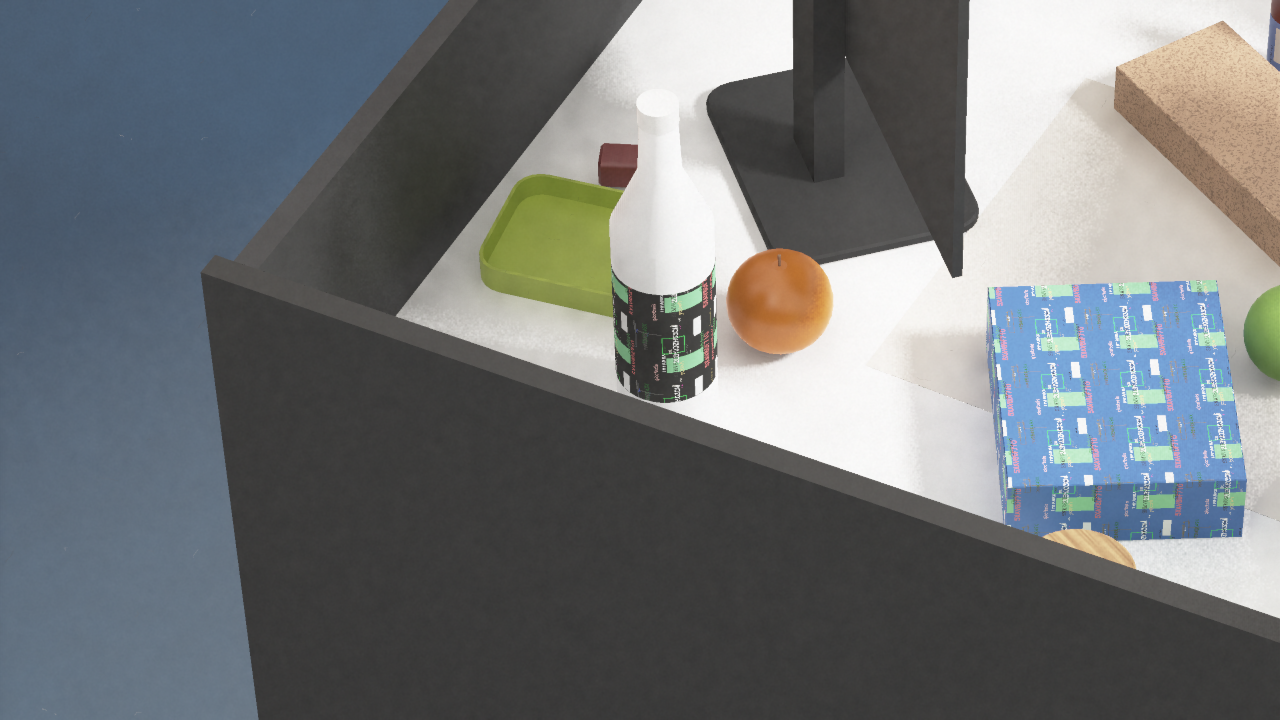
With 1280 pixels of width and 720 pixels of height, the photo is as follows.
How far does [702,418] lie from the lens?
3.49 metres

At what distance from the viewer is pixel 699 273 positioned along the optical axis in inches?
133.43

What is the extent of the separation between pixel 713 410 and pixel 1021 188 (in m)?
0.35

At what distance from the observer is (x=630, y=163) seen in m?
3.68

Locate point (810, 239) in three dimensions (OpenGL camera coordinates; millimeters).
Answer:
(132, 93, -3632)

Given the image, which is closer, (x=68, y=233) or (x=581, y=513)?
(x=581, y=513)

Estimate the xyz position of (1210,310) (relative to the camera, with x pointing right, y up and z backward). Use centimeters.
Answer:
(42.4, 3.7, -348.9)

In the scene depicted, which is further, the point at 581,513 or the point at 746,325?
the point at 746,325

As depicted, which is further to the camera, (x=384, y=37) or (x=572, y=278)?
(x=384, y=37)

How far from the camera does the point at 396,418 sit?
331.8cm

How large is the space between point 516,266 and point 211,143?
1.45 meters

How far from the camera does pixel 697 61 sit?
3802mm

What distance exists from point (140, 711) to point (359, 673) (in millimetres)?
944

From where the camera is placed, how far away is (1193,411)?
3.41m

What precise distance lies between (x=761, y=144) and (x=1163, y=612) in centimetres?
76.7

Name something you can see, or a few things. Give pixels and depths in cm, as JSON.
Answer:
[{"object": "plug", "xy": [617, 164], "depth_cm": 367.8}, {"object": "tray", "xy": [553, 244], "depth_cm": 364.7}]

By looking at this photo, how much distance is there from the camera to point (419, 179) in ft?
11.68

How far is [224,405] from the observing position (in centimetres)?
340.4
